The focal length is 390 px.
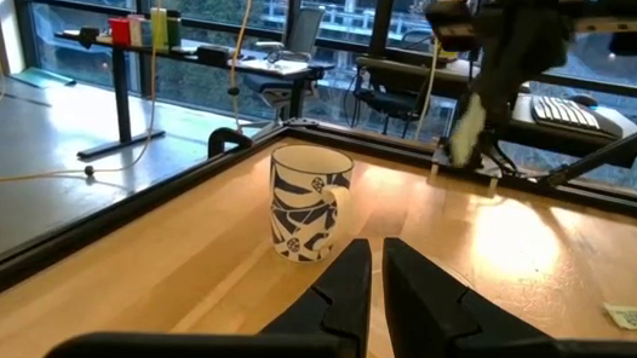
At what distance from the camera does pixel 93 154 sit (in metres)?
2.387

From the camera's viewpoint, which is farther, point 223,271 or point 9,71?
point 9,71

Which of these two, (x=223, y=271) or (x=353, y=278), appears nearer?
(x=353, y=278)

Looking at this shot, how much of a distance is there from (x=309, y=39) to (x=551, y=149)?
2127 mm

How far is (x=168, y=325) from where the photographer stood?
12.20 inches

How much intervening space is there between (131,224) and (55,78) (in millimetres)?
4181

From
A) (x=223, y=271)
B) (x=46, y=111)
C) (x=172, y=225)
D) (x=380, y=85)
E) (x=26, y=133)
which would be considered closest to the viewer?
(x=223, y=271)

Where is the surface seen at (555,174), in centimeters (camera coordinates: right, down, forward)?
(43.7, -0.8, 70.7)

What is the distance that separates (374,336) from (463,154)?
477mm

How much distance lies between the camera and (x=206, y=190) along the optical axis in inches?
21.47

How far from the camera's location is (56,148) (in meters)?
2.455

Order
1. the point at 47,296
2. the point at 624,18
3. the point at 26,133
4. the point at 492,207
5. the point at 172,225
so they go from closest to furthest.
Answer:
the point at 624,18
the point at 47,296
the point at 172,225
the point at 492,207
the point at 26,133

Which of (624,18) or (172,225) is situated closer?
(624,18)

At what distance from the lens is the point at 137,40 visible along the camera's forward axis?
2088 mm

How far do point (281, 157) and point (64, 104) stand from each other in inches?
142.22

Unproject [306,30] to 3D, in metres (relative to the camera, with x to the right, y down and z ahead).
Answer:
(-0.079, -1.040, 2.771)

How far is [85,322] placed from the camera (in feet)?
0.991

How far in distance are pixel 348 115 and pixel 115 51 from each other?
5.412ft

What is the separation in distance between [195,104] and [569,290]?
3369mm

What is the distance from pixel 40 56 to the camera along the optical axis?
12.342 feet

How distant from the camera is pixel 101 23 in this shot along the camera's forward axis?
3.462 meters

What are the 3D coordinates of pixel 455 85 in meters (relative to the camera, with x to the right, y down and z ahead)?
(0.364, -0.248, 1.029)

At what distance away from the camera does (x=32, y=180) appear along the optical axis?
2077 millimetres
